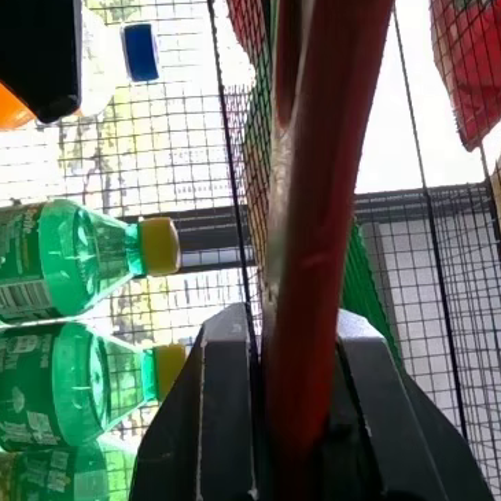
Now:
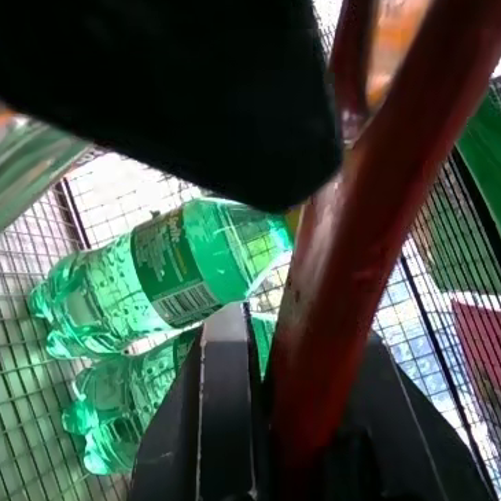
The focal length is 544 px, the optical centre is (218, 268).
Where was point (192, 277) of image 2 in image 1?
[32, 273]
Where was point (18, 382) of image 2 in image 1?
out of view
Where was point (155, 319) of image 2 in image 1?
out of view
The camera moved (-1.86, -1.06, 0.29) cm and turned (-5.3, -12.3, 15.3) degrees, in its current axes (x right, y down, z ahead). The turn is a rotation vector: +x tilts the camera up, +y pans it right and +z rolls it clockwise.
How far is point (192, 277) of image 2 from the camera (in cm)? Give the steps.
In image 1: (32, 273)
Lens distortion: small
With the camera's turn undone = (32, 273) rotated by (5.3, 12.3, -15.3) degrees = (155, 256)
Parallax in x = 155 − 192 = -37 px
Pixels from centre = 155 − 218 = -63 px
Depth = (focal length × move right − pixels from centre × move ahead) / parallax = (544 × (-1.86) − (-63) × 0.29) / (-37) = (-1011.84 − (-18.27)) / (-37) = -993.57 / (-37) = 26.9 cm
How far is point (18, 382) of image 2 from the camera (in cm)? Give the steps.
In image 1: out of view, so can't triangulate
Depth by eye ≈ 26.0 cm
